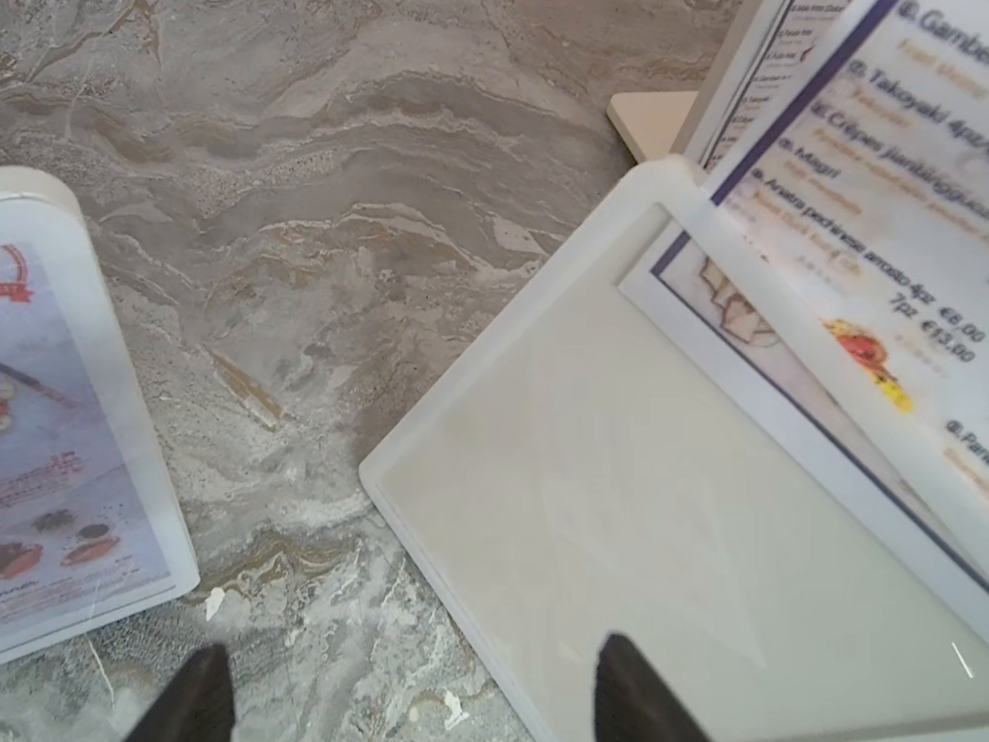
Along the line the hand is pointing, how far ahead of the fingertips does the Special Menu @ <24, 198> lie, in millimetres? about 65 millimetres
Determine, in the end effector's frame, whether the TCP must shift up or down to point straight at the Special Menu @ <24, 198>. up
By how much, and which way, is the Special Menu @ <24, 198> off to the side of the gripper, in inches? 3.1 inches to the left
